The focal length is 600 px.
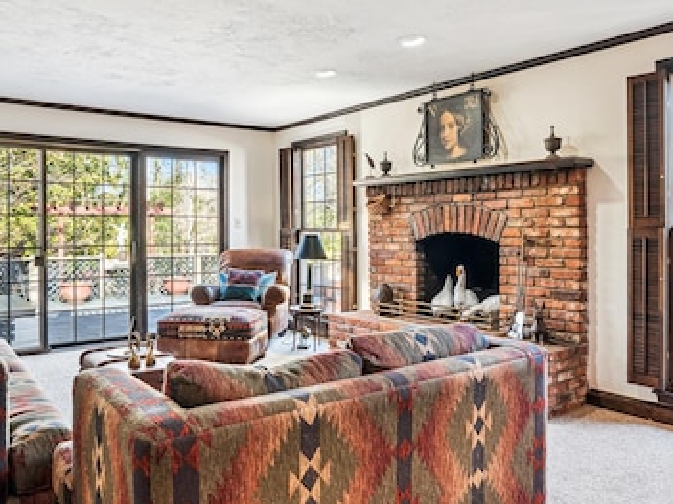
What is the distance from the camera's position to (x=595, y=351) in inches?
157

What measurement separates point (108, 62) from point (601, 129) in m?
3.44

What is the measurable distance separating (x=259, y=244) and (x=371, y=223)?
1930 mm

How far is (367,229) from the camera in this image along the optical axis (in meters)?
5.76

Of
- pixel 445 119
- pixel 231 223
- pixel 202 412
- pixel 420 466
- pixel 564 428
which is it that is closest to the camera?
pixel 202 412

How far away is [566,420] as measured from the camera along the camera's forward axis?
3.71 m

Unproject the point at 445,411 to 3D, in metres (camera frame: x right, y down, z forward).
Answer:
(0.35, 0.51, 1.93)

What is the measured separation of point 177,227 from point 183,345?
1953 millimetres

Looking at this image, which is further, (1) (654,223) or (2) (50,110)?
(2) (50,110)

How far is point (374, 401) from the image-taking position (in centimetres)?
176

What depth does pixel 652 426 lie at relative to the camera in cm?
361

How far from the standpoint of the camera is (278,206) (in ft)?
23.1

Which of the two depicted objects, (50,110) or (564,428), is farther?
(50,110)

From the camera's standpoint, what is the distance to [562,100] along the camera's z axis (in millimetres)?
4124

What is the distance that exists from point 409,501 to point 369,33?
283 centimetres

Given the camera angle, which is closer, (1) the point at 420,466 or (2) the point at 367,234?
(1) the point at 420,466

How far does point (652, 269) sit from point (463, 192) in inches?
59.7

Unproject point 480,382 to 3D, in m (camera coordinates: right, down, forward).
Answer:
(0.48, 0.44, 2.03)

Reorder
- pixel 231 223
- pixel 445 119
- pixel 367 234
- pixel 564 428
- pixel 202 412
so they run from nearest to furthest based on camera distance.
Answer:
pixel 202 412, pixel 564 428, pixel 445 119, pixel 367 234, pixel 231 223

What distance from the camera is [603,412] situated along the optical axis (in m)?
3.87

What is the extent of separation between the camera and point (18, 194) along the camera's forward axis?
5571 mm

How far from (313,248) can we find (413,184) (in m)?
1.23

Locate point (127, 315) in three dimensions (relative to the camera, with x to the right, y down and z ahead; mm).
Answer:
(-2167, 652, 6241)
